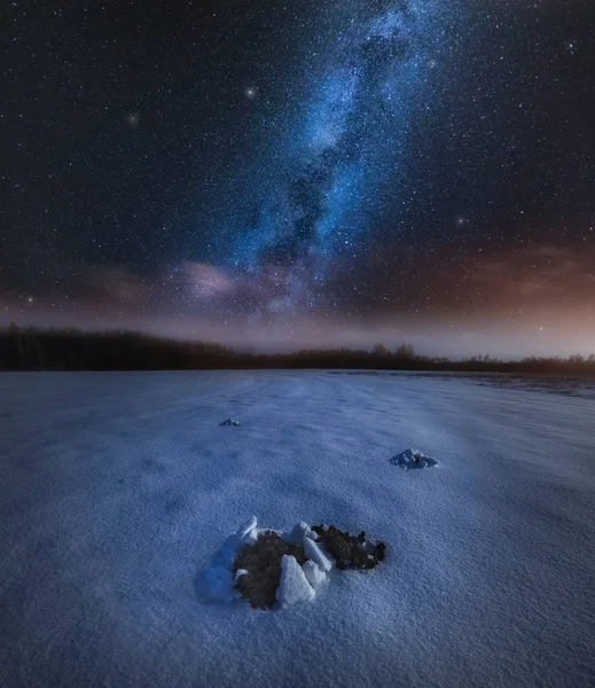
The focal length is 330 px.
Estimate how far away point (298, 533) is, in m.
1.74
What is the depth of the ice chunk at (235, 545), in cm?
169.4
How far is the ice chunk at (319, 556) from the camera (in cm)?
162.0
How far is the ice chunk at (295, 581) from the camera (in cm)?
144.9
